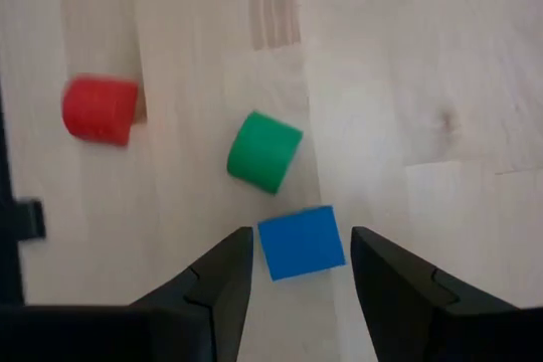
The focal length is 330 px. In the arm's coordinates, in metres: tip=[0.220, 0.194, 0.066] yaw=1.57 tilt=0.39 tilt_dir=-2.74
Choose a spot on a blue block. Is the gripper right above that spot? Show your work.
Blue block: pixel (300, 235)
Where the gripper would land: (308, 220)
Error right in the picture ≈ -0.004 m
Error up in the picture ≈ -0.007 m
Picture right, in the arm's axes = (cos(yaw), sin(yaw)) = (cos(1.57), sin(1.57)) = (0.001, 1.000)
Picture up, in the arm's axes = (-sin(yaw), cos(yaw)) = (-1.000, 0.001)
Move = error right · picture right + error up · picture up = -0.004 · (0.001, 1.000) + (-0.007) · (-1.000, 0.001) = (0.007, -0.004) m
New position = tip + move = (0.220, 0.194) + (0.007, -0.004) = (0.227, 0.190) m
Length of the move = √(0.007² + (-0.004)²) = 0.008 m
Lined up (within 0.02 m)? 0.008 < 0.02, so yes
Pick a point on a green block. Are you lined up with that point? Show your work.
Green block: pixel (267, 139)
Where the gripper would land: (308, 220)
Error right in the picture ≈ -0.021 m
Error up in the picture ≈ 0.041 m
Picture right, in the arm's axes = (cos(yaw), sin(yaw)) = (cos(1.57), sin(1.57)) = (0.001, 1.000)
Picture up, in the arm's axes = (-sin(yaw), cos(yaw)) = (-1.000, 0.001)
Move = error right · picture right + error up · picture up = -0.021 · (0.001, 1.000) + 0.041 · (-1.000, 0.001) = (-0.041, -0.021) m
New position = tip + move = (0.220, 0.194) + (-0.041, -0.021) = (0.179, 0.173) m
Length of the move = √((-0.041)² + (-0.021)²) = 0.046 m
Lined up (within 0.02 m)? 0.046 ≥ 0.02, so no
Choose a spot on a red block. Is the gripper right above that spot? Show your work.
Red block: pixel (101, 99)
Where the gripper would land: (308, 220)
Error right in the picture ≈ -0.109 m
Error up in the picture ≈ 0.063 m
Picture right, in the arm's axes = (cos(yaw), sin(yaw)) = (cos(1.57), sin(1.57)) = (0.001, 1.000)
Picture up, in the arm's axes = (-sin(yaw), cos(yaw)) = (-1.000, 0.001)
Move = error right · picture right + error up · picture up = -0.109 · (0.001, 1.000) + 0.063 · (-1.000, 0.001) = (-0.063, -0.109) m
New position = tip + move = (0.220, 0.194) + (-0.063, -0.109) = (0.157, 0.085) m
Length of the move = √((-0.063)² + (-0.109)²) = 0.126 m
Lined up (within 0.02 m)? 0.126 ≥ 0.02, so no
